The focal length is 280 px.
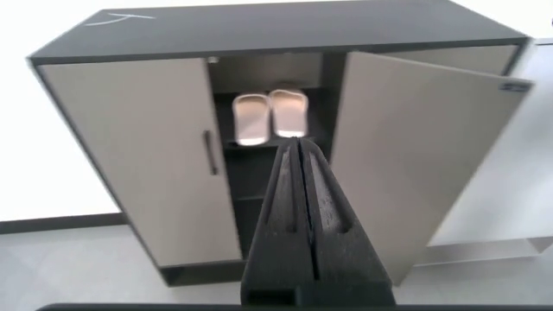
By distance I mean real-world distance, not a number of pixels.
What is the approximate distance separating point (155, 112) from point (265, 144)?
167mm

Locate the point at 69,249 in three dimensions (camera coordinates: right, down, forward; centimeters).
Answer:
(-58.6, 25.6, 80.0)

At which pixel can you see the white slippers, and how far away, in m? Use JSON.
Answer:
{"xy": [289, 114], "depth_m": 0.493}

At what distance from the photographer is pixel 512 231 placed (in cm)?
72.5

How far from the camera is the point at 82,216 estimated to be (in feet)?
2.70

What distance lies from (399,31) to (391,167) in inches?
7.40

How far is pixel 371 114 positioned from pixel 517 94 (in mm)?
152

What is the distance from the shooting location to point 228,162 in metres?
0.68

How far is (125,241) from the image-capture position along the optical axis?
0.81m

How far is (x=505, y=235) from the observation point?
735 mm

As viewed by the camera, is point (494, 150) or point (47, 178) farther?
point (47, 178)

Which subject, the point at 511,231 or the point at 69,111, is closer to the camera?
the point at 69,111

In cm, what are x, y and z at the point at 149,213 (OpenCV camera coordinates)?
(-22.8, 9.8, 51.0)

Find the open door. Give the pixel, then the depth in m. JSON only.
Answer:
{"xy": [415, 155], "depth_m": 0.393}

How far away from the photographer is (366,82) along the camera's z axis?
0.36m

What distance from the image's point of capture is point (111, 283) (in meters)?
0.73

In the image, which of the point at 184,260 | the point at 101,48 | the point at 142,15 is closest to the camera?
the point at 101,48

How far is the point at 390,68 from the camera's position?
33.6 centimetres

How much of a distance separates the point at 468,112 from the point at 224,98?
401mm
